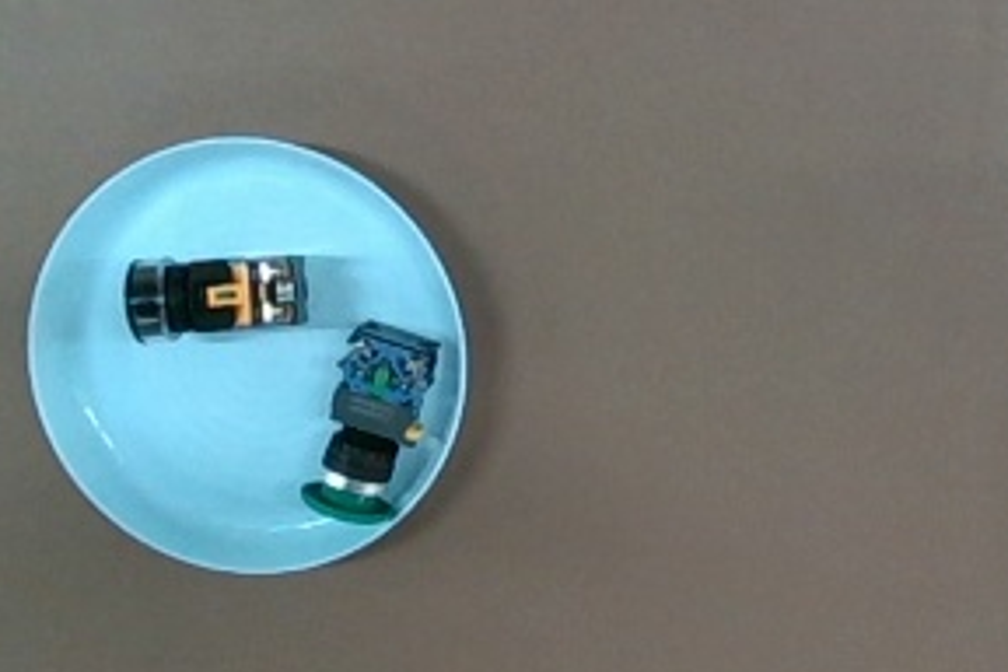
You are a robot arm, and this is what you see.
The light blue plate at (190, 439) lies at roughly 58.4 centimeters from the camera.
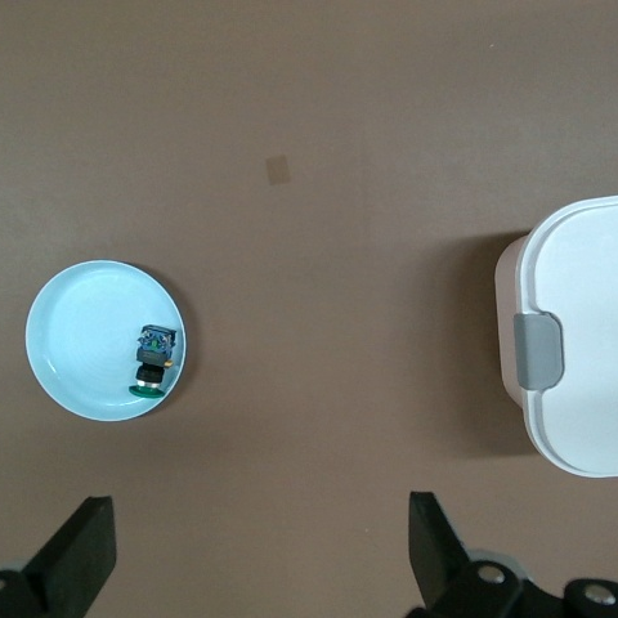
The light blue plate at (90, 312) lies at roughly 57.7 centimeters from the camera.
